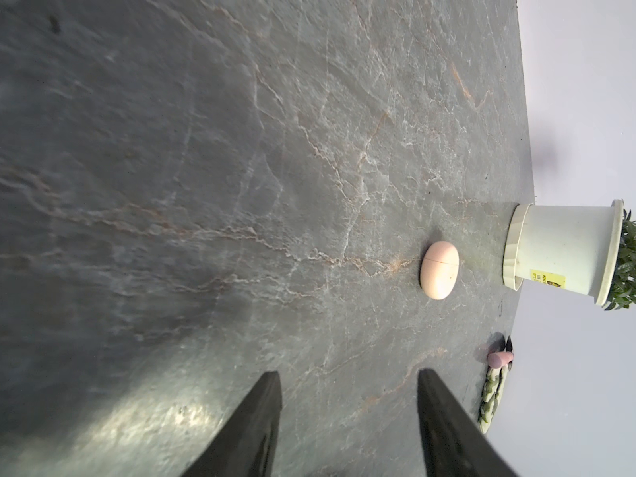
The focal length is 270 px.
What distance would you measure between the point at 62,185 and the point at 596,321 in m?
0.947

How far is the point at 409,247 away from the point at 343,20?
0.490 feet

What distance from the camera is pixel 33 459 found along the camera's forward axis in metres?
0.083

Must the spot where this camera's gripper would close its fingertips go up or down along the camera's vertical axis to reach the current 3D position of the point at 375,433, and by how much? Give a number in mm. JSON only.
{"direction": "down", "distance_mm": 100}

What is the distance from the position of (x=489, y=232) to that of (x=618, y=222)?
0.642 feet

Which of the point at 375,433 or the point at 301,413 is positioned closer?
the point at 301,413

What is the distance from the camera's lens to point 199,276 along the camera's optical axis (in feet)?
0.345

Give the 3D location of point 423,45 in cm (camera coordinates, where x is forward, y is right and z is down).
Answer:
(18.4, 7.6, -13.0)

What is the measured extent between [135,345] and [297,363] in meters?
0.077

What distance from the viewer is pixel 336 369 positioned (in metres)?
0.170

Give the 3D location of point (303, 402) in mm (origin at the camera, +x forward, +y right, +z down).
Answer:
(154, -7, 87)

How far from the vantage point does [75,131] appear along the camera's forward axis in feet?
0.255

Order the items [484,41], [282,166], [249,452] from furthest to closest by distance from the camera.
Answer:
[484,41], [282,166], [249,452]

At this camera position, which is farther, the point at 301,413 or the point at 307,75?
the point at 301,413

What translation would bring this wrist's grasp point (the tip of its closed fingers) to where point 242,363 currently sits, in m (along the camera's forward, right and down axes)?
(0.028, -0.042, 0.003)

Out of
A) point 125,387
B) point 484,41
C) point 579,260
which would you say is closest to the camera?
point 125,387

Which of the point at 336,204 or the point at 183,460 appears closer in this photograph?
the point at 183,460

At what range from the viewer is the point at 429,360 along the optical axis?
11.03 inches

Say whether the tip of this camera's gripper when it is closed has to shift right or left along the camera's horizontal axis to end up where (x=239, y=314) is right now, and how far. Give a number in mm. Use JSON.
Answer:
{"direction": "left", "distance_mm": 42}

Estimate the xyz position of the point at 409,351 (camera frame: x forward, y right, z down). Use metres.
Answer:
(0.241, 0.086, 0.098)

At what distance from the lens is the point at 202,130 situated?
0.321 feet

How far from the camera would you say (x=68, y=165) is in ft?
0.256

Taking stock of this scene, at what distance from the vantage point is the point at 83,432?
0.089 m

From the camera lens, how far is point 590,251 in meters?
0.375

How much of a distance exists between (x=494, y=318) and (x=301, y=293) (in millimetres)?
503

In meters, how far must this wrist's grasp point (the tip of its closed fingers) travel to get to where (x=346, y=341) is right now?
0.080

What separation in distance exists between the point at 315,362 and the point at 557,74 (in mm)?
550
